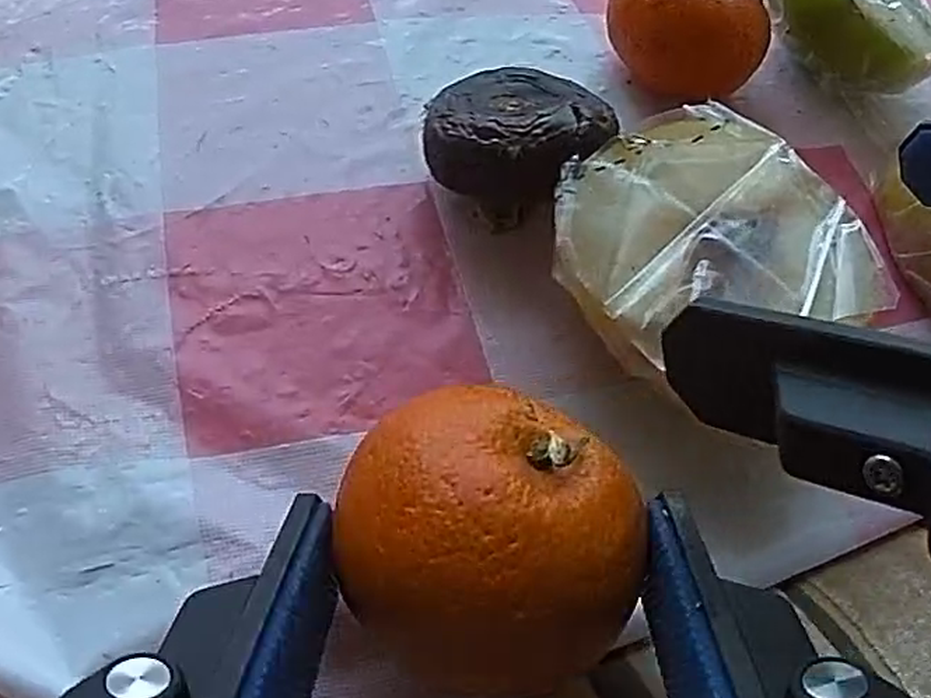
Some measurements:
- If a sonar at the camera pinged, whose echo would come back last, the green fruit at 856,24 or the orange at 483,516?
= the green fruit
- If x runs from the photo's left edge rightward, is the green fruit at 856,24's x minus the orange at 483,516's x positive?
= yes
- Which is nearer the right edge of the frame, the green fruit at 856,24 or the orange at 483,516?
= the green fruit
